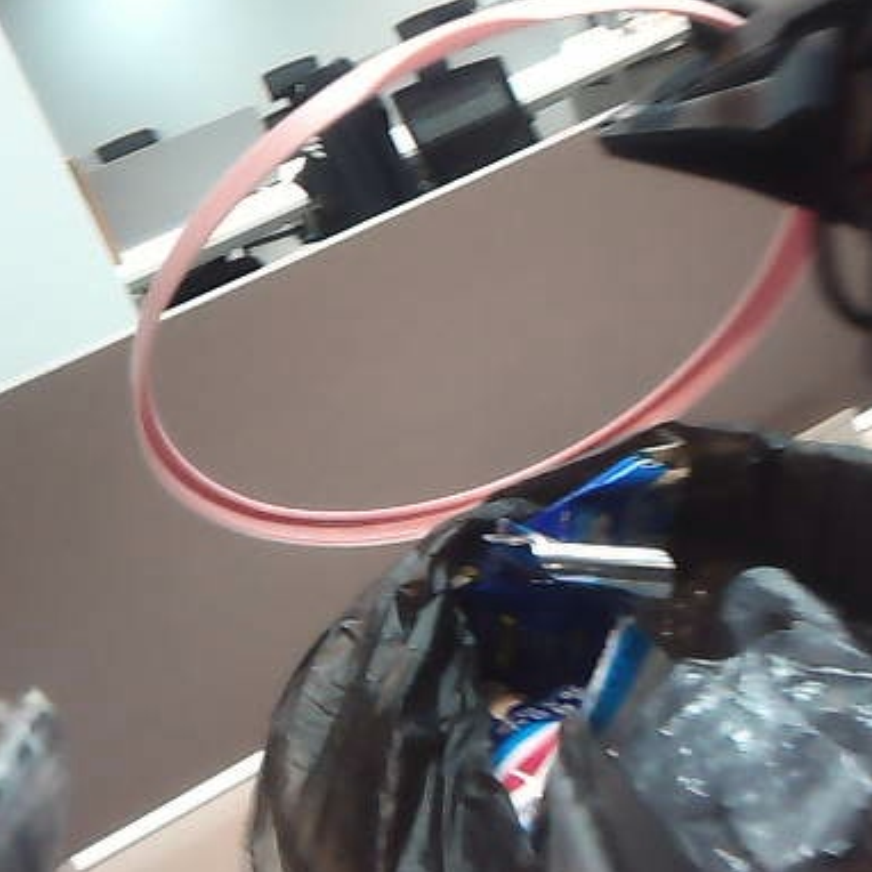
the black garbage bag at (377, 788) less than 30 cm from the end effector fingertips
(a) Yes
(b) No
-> (a) Yes
